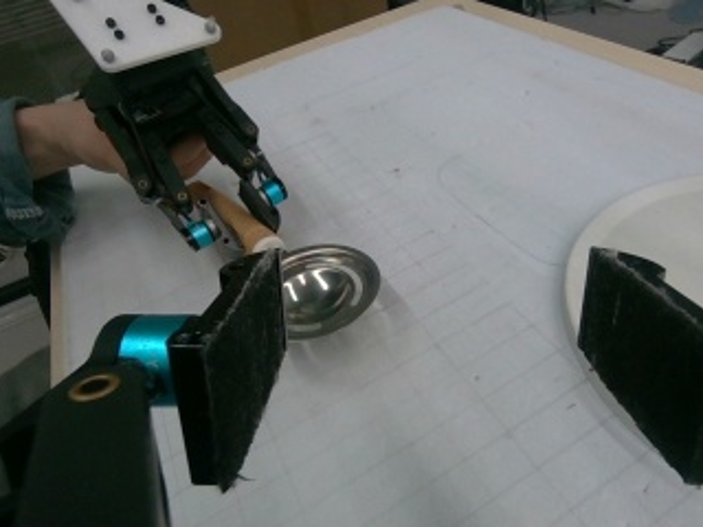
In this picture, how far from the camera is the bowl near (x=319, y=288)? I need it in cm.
26.4cm.

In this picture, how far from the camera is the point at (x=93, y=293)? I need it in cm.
34.7cm.

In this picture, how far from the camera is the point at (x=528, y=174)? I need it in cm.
33.7cm.

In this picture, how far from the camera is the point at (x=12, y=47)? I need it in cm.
231.6cm.

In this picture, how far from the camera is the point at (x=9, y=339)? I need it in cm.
135.3cm.

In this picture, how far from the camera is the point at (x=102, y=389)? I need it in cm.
6.7cm.

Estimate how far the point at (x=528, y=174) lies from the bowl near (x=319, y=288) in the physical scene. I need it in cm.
18.1cm.

